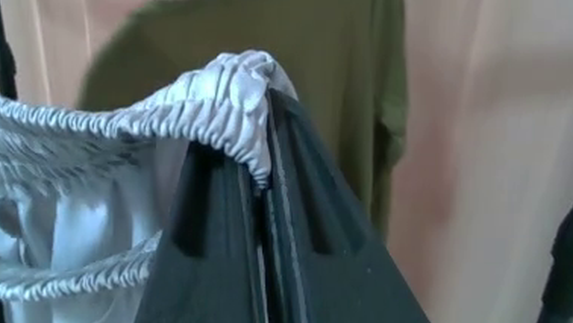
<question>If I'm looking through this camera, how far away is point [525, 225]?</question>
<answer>69.4 cm</answer>
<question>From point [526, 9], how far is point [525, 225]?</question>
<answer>28.2 cm</answer>
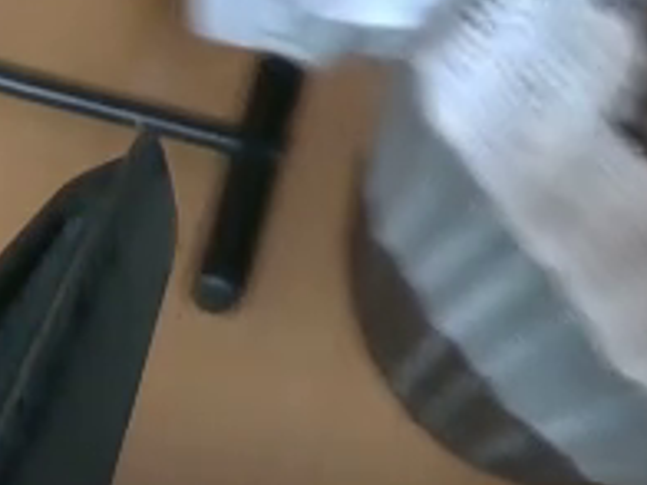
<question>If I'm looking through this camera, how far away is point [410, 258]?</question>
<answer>58.6 cm</answer>
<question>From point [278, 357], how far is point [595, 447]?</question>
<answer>27.1 cm</answer>
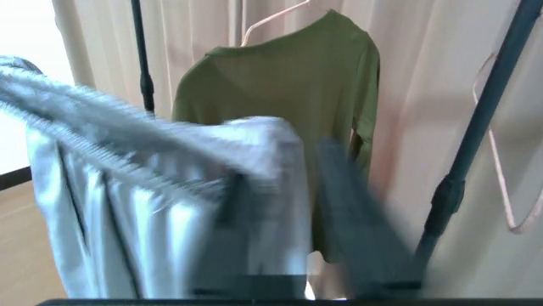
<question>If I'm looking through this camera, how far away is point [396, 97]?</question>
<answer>59.8 cm</answer>
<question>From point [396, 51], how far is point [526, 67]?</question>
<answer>21.5 cm</answer>
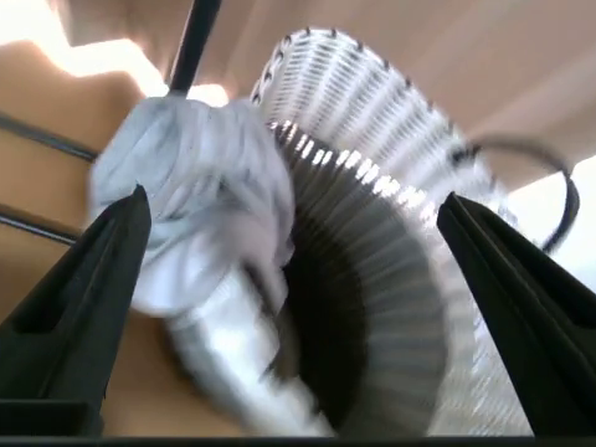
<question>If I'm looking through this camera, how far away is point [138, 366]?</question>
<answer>63.9 cm</answer>
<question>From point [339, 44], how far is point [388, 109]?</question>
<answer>9.1 cm</answer>
